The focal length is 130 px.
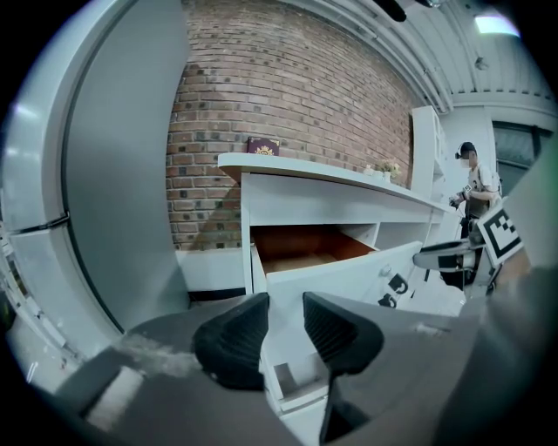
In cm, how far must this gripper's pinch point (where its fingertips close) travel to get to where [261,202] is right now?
12.4

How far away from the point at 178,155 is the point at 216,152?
0.659 ft

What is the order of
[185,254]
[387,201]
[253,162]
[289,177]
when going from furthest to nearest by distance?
1. [185,254]
2. [387,201]
3. [289,177]
4. [253,162]

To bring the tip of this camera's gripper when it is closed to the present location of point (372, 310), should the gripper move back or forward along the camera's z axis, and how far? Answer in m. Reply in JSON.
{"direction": "back", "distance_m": 0.053}

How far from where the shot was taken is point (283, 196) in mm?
196

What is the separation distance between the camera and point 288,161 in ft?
0.41

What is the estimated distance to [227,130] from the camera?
1.824 feet

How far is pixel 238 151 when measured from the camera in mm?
607

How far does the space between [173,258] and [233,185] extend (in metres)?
0.51

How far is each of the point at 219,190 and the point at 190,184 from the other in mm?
154

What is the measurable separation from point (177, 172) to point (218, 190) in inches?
9.26

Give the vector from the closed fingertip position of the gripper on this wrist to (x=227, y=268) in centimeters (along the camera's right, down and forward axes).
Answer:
(-33.3, 20.0, 61.9)

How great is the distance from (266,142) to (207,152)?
11.92 inches

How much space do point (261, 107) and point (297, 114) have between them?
21.5 cm

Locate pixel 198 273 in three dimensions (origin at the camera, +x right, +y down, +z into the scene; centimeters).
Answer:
(-49.4, 28.4, 67.9)

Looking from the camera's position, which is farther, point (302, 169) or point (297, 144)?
point (297, 144)

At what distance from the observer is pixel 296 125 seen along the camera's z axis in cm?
65.1

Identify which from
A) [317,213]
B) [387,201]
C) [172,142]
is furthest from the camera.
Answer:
[172,142]

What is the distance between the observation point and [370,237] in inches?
11.65

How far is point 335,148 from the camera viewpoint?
0.77 meters

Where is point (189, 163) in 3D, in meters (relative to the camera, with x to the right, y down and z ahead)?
(-0.463, -0.316, 0.545)

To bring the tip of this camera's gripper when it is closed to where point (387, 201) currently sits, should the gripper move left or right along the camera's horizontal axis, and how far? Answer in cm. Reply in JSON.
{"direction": "right", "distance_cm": 27.2}

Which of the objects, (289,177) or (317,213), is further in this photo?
(317,213)

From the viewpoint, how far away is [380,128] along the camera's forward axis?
0.83 metres

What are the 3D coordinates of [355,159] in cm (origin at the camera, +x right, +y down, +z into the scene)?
(53.8, -48.9, 83.8)

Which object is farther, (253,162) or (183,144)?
(183,144)

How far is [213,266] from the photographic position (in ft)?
2.30
